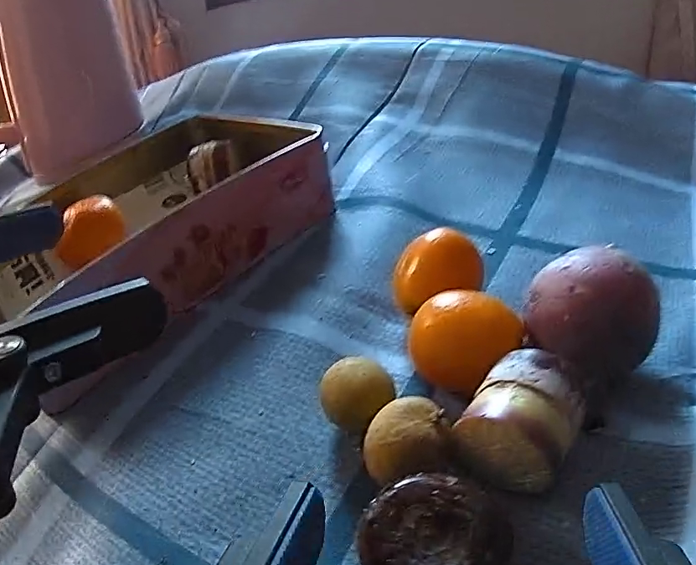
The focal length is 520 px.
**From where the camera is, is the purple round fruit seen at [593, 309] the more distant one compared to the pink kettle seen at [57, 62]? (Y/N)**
N

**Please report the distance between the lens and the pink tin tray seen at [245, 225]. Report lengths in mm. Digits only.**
256

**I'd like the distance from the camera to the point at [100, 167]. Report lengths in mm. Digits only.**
325

